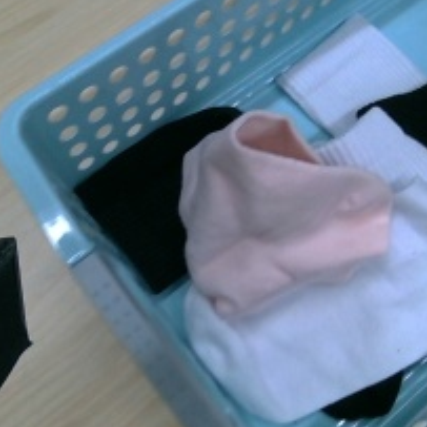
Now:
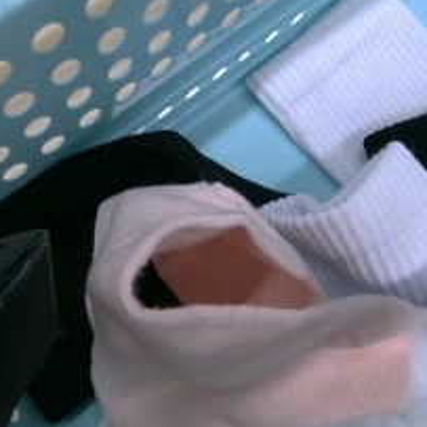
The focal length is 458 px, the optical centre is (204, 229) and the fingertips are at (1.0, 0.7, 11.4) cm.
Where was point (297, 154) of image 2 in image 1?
[312, 125]
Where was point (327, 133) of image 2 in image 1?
[331, 111]
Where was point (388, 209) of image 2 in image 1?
[372, 143]
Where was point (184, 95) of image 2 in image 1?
[237, 89]
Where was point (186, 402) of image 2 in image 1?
[250, 253]
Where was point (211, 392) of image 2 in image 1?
[267, 242]
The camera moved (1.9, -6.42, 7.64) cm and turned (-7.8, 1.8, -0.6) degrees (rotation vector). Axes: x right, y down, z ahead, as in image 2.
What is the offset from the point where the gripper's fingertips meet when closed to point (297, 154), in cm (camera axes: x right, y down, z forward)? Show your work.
Match in image 1: (312, 125)
Lens distortion: small
Without the rotation = (312, 125) rotated by (7.8, -1.8, 0.6) degrees = (302, 59)
Parallax in y = 59 - 154 = -95 px
Pixels from centre = 59 - 229 = -170 px
Depth = (focal length * move down - pixels from centre * move ahead) / parallax = (458 * (-6.42) - (-170) * 7.64) / (-95) = (-2940.36 - (-1298.8)) / (-95) = -1641.56 / (-95) = 17.3 cm
Right of the camera = (x - centre x) * depth / focal length = (297 - 204) * 17.3 / 458 = 3.5 cm
Down from the camera = (y - centre y) * depth / focal length = (154 - 229) * 17.3 / 458 = -2.8 cm
From the fingertips = (right, down, depth) - fingertips = (3.5, -2.8, 17.3) - (1.0, 0.7, 11.4) = (2.5, -3.5, 5.9) cm
Between the fingers? no
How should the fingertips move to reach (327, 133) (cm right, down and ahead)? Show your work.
Match in image 1: (331, 111)
Lens distortion: small
Without the rotation = (331, 111) rotated by (7.8, -1.8, 0.6) degrees = (323, 44)
Parallax in y = 44 - 133 = -89 px
Pixels from centre = 44 - 229 = -185 px
Depth = (focal length * move down - pixels from centre * move ahead) / parallax = (458 * (-6.42) - (-185) * 7.64) / (-89) = (-2940.36 - (-1413.4)) / (-89) = -1526.96 / (-89) = 17.2 cm
Right of the camera = (x - centre x) * depth / focal length = (327 - 204) * 17.2 / 458 = 4.6 cm
Down from the camera = (y - centre y) * depth / focal length = (133 - 229) * 17.2 / 458 = -3.6 cm
From the fingertips = (right, down, depth) - fingertips = (4.6, -3.6, 17.2) - (1.0, 0.7, 11.4) = (3.6, -4.3, 5.8) cm
Between the fingers? no
